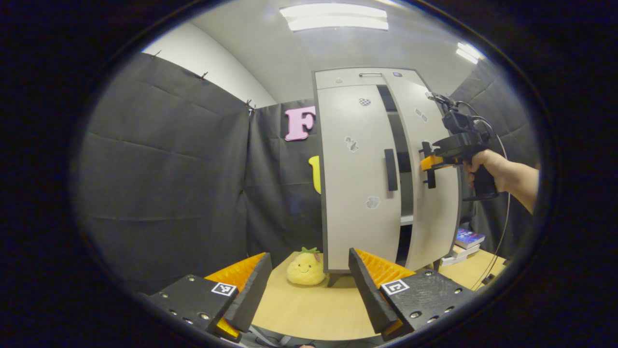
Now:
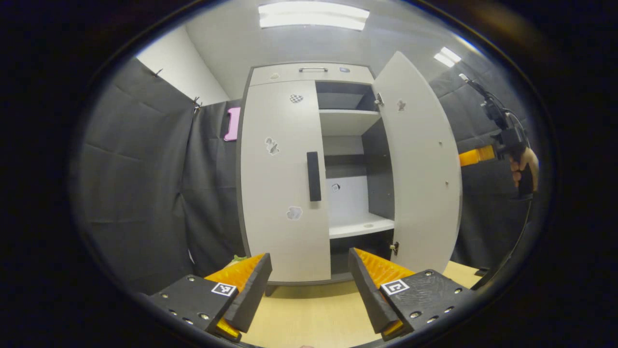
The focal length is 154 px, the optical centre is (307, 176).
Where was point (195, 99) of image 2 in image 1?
[247, 102]
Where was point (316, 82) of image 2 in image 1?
[378, 86]
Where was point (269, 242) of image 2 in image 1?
[348, 230]
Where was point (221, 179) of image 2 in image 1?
[285, 176]
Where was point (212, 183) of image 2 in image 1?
[276, 181]
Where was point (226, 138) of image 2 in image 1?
[287, 138]
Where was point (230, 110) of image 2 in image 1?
[287, 112]
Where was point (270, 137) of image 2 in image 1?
[348, 136]
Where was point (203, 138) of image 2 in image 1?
[264, 138]
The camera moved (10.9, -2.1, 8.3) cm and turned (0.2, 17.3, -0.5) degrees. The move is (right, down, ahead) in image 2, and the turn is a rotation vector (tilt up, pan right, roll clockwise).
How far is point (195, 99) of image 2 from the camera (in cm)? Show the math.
In image 1: (247, 102)
Lens distortion: too large to triangulate
Depth by eye: about 102.4 cm
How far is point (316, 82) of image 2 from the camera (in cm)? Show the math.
In image 1: (378, 86)
Lens distortion: too large to triangulate
Depth by eye: about 52.3 cm
